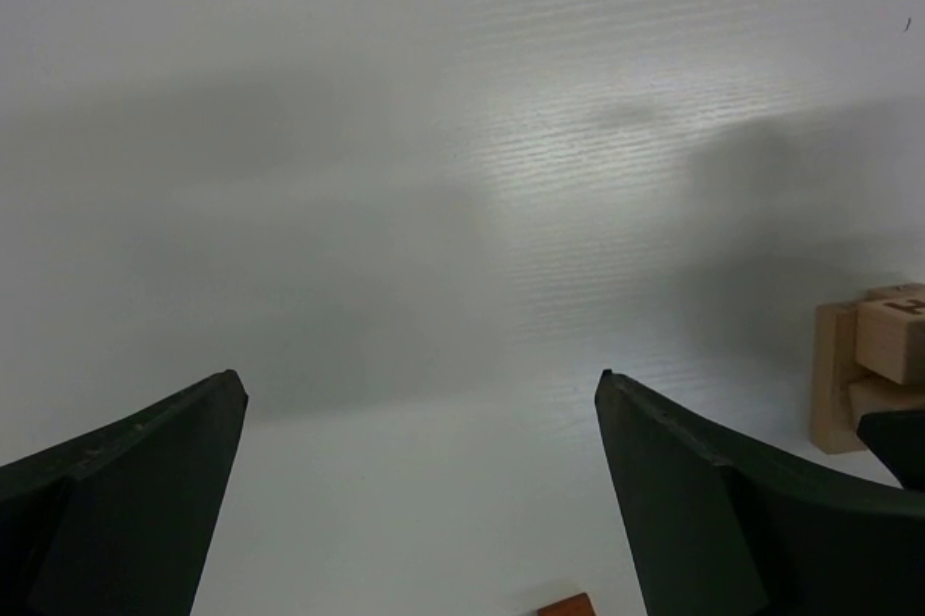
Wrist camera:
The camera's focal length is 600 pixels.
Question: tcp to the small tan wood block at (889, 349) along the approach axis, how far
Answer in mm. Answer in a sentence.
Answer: In the gripper's forward direction, the gap from the tips to the small tan wood block at (889, 349) measures 70 millimetres.

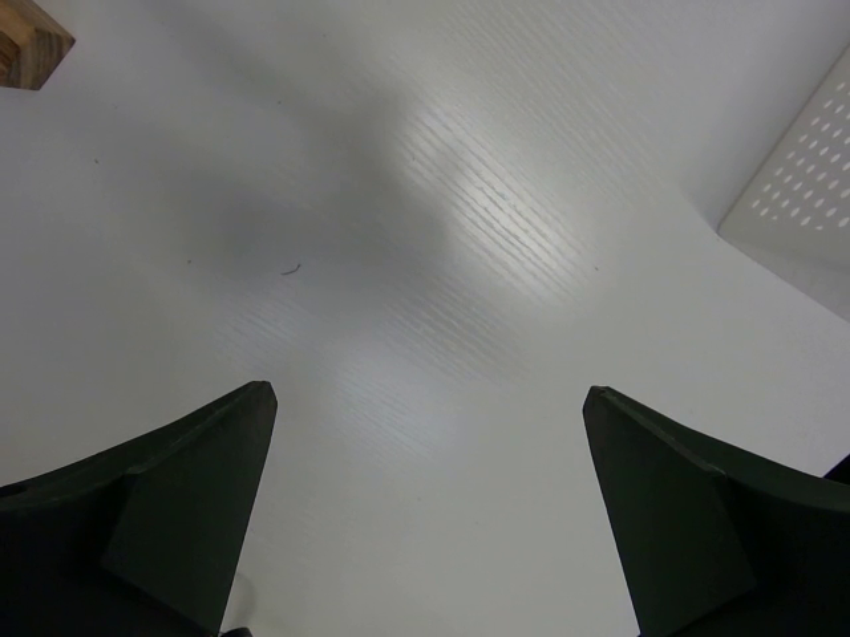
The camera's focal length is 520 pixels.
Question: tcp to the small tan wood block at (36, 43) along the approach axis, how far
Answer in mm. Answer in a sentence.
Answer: In the gripper's forward direction, the gap from the tips to the small tan wood block at (36, 43) measures 138 millimetres.

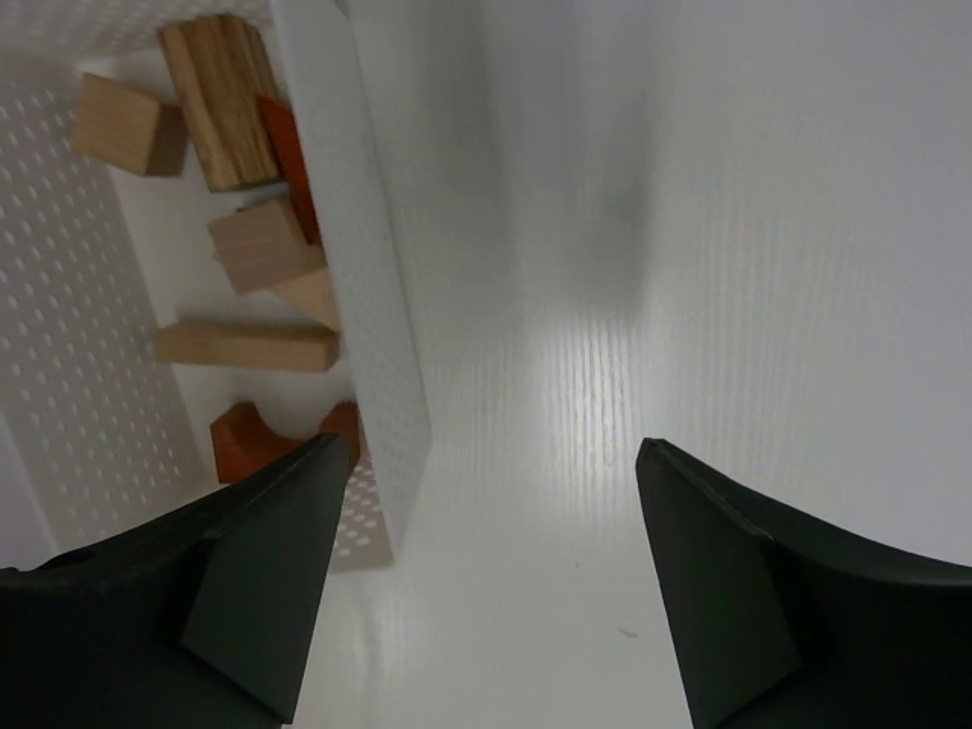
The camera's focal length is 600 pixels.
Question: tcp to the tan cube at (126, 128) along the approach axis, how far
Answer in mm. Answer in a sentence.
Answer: In the gripper's forward direction, the gap from the tips to the tan cube at (126, 128) measures 140 millimetres.

